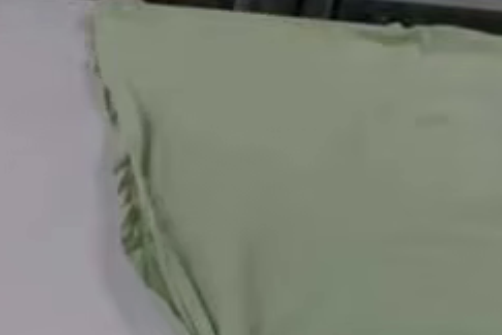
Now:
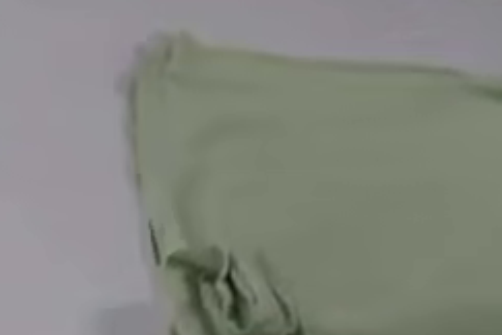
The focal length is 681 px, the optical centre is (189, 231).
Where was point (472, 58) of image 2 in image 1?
[401, 104]
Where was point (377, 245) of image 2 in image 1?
[319, 328]
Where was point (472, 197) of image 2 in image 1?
[420, 262]
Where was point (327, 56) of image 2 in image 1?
[249, 105]
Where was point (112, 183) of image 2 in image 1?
out of view
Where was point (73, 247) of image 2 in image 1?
out of view
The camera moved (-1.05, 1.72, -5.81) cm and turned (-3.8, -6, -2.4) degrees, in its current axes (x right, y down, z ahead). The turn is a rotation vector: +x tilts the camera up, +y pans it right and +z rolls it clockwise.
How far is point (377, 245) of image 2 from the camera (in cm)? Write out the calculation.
In image 1: (319, 328)
Lens distortion: small
With the camera's turn undone = (319, 328) rotated by (3.8, 6, 2.4) degrees = (390, 291)
Disparity in y = 291 - 245 = 46 px
Pixels from centre = 291 - 231 = 60 px
Depth = (focal length · move down - pixels from centre · move ahead) / disparity = (681 · 1.72 - 60 · (-5.81)) / 46 = (1171.32 - (-348.6)) / 46 = 1519.92 / 46 = 33.0 cm
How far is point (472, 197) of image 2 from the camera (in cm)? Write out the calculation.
In image 1: (420, 262)
Lens distortion: small
With the camera's turn undone = (420, 262) rotated by (3.8, 6, 2.4) degrees = (502, 229)
Disparity in y = 229 - 197 = 32 px
Pixels from centre = 229 - 231 = -2 px
Depth = (focal length · move down - pixels from centre · move ahead) / disparity = (681 · 1.72 - (-2) · (-5.81)) / 32 = (1171.32 - 11.62) / 32 = 1159.7 / 32 = 36.2 cm
